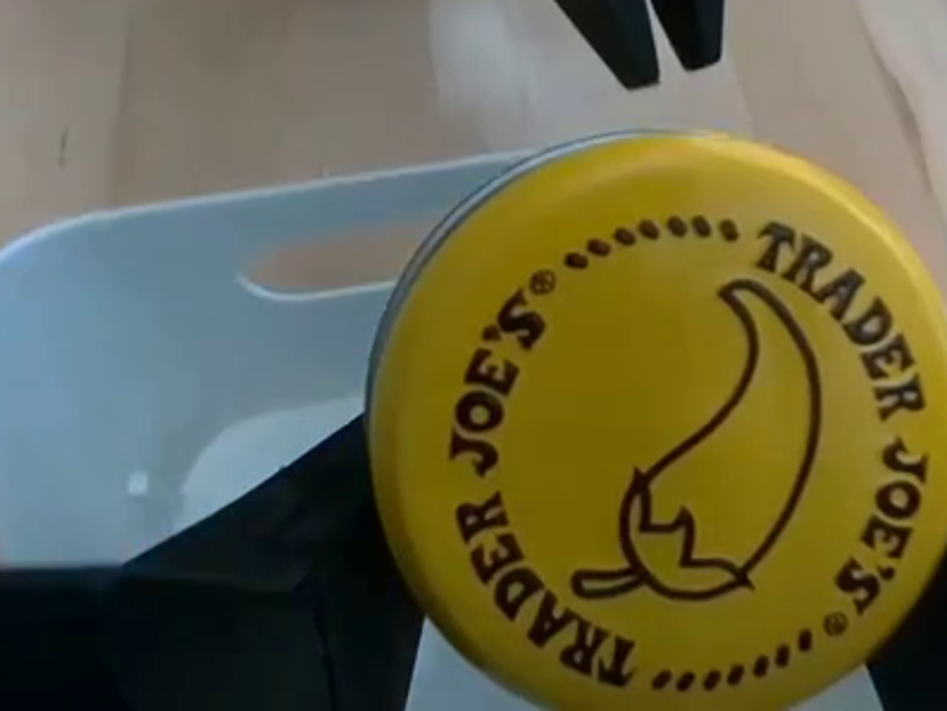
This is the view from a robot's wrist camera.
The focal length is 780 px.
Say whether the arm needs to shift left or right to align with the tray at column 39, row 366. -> Left
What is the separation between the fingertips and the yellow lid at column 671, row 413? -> 0.04 meters
